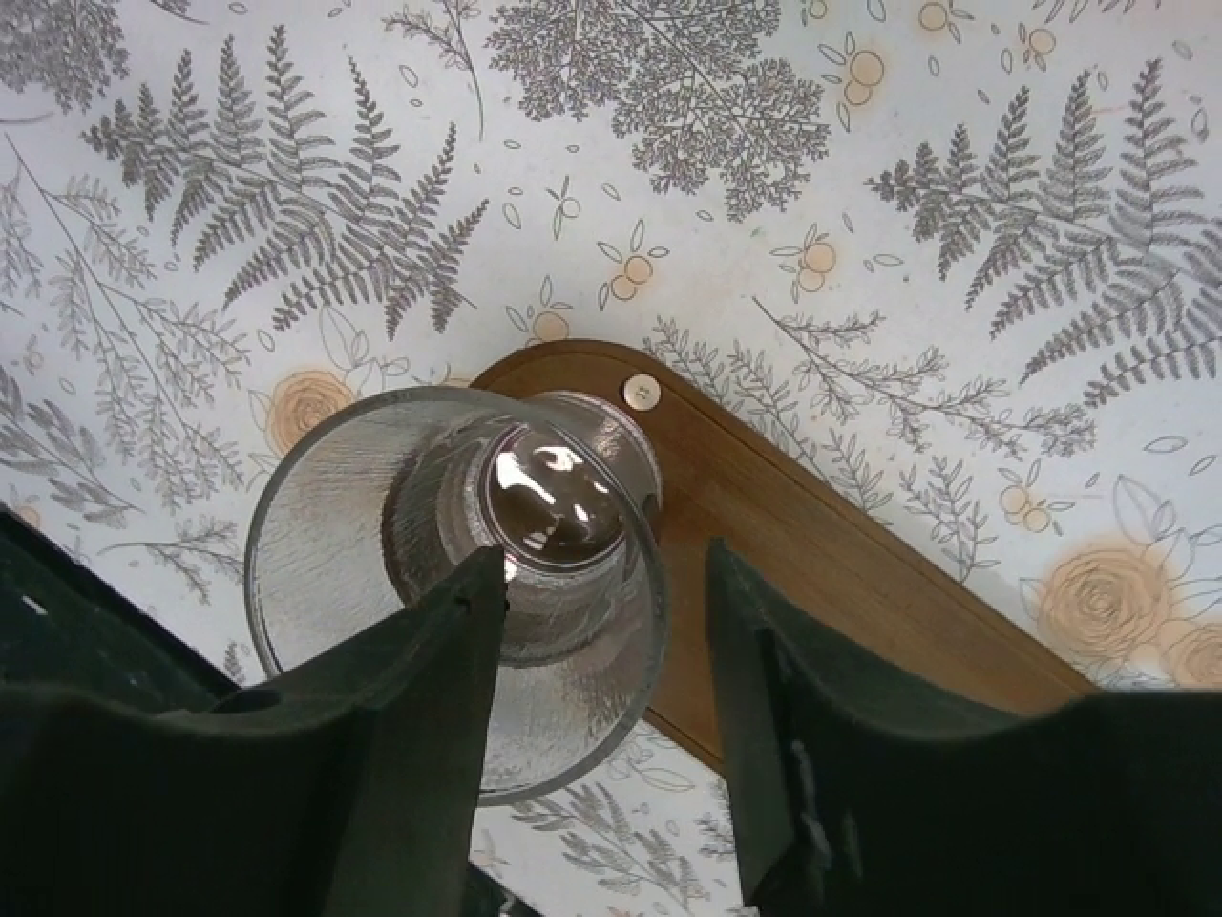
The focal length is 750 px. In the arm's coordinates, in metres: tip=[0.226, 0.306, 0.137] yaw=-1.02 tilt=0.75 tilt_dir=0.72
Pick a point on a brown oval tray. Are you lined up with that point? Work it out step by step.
Brown oval tray: at (732, 486)
Going straight down, the gripper lands at: (651, 490)
Offset right in the picture ≈ 0.025 m
Offset up in the picture ≈ 0.001 m
Picture right, in the arm's axes = (cos(yaw), sin(yaw)) = (cos(-1.02), sin(-1.02)) = (0.523, -0.852)
Picture up, in the arm's axes = (-sin(yaw), cos(yaw)) = (0.852, 0.523)
Move = offset right × picture right + offset up × picture up = 0.025 × (0.523, -0.852) + 0.001 × (0.852, 0.523) = (0.014, -0.021) m
Target = tip + move = (0.226, 0.306) + (0.014, -0.021) = (0.240, 0.285) m
Distance to move = √(0.014² + (-0.021)²) = 0.025 m
Lined up (within 0.02 m)? 0.025 ≥ 0.02, so no
